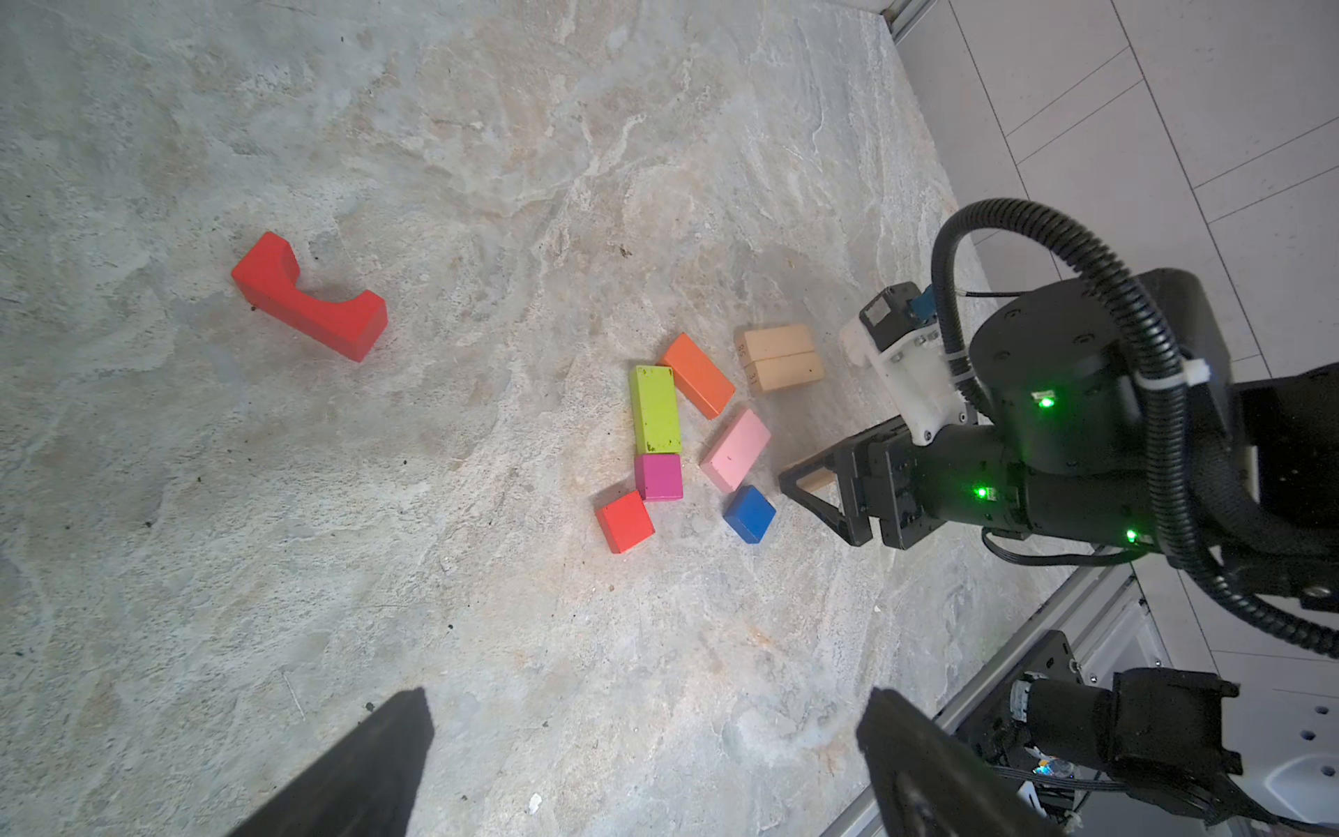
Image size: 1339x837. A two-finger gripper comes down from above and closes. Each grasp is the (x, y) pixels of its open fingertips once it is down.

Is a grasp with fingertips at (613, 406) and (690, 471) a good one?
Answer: Yes

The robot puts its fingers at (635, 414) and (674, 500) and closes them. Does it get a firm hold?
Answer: No

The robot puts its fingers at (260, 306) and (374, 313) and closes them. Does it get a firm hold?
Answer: No

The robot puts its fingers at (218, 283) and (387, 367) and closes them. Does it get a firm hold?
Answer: Yes

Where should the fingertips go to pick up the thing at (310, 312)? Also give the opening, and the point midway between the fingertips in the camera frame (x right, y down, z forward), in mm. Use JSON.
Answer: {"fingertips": [[290, 349], [330, 296]], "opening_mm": 35, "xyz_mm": [-185, -64, 258]}

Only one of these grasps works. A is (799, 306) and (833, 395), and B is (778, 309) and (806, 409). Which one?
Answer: B

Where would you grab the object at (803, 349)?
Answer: [[765, 321], [790, 402]]

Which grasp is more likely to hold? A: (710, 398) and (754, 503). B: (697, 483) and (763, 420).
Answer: B

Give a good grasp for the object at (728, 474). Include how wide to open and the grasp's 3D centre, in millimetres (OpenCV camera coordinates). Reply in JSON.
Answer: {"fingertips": [[693, 422], [769, 472]], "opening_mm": 78, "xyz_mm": [68, 2, 370]}

